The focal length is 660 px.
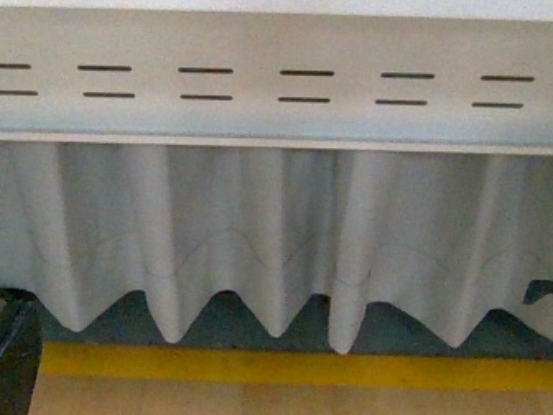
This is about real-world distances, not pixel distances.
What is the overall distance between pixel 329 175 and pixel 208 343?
0.918 ft

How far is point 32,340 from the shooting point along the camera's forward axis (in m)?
0.10

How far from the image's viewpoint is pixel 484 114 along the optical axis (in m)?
0.61

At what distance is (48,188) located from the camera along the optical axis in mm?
703

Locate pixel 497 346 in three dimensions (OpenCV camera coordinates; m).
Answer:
(0.283, 0.177, 0.872)

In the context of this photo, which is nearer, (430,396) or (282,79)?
(282,79)

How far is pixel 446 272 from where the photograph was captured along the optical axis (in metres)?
0.80

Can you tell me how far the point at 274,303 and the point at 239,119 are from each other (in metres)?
0.28

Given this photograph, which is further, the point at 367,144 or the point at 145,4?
the point at 367,144

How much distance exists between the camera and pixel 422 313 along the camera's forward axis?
85.0 centimetres

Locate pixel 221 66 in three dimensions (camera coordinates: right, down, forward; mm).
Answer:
(-48, -122, 561)

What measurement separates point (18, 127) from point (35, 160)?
3.58 inches

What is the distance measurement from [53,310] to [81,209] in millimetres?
146

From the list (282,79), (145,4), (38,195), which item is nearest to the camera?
(145,4)

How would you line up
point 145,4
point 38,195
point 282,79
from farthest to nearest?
point 38,195, point 282,79, point 145,4

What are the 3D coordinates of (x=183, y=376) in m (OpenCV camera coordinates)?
(-0.114, 0.205, 0.808)

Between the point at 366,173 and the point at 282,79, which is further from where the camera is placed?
the point at 366,173

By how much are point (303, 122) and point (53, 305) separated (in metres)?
0.40

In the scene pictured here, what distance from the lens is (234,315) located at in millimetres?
878

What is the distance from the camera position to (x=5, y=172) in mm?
726

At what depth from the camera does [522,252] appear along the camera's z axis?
815 mm

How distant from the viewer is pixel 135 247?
2.621 ft
